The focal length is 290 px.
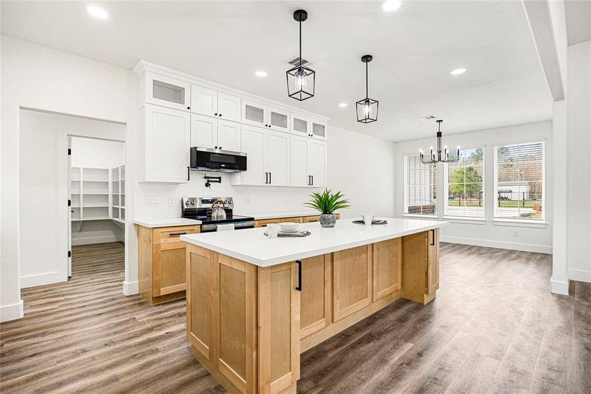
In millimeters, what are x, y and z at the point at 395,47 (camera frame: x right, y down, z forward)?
(1025, -1523, 3000)

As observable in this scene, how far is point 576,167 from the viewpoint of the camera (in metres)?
3.98

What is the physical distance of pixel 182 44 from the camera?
9.84ft

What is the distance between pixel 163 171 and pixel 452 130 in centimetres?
628

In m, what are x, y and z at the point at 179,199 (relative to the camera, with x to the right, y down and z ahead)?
(-1.58, 0.03, 4.00)

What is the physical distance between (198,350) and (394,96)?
165 inches

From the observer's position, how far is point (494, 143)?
664cm

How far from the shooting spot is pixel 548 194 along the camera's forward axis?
20.0 feet

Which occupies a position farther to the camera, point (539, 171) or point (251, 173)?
point (539, 171)

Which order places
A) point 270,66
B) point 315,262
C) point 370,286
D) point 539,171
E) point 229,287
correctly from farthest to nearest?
point 539,171
point 270,66
point 370,286
point 315,262
point 229,287

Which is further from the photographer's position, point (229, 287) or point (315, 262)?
point (315, 262)

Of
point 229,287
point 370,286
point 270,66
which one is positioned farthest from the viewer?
point 270,66

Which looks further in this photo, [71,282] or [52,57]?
[71,282]

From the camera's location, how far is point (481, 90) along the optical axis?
4.27m

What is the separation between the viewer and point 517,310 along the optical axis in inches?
120

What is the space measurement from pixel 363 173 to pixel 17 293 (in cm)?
643

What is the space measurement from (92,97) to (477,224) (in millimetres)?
7703

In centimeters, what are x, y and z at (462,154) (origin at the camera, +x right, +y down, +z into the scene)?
(407, -103, 718)

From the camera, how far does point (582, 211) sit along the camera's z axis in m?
3.99

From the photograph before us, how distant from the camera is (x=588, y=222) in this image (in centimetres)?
396

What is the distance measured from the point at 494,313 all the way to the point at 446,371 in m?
1.36

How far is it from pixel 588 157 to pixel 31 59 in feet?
21.9

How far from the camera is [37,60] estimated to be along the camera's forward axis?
3.04 meters
